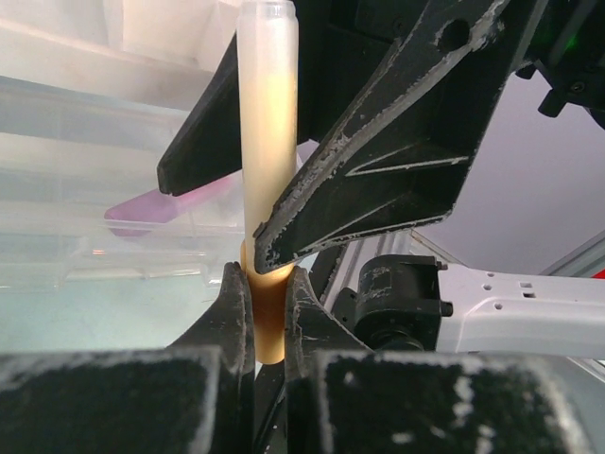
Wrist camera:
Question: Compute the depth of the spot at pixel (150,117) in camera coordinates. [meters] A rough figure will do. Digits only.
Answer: 0.42

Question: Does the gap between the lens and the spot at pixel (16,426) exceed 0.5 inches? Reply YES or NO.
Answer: YES

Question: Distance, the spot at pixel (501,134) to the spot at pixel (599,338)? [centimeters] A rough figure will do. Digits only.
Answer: 33

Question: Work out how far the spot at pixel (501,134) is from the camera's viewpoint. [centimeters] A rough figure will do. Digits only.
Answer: 57

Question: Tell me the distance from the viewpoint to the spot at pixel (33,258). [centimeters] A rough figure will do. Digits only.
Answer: 21

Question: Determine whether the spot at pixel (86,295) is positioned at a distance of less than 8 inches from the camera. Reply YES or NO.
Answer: NO

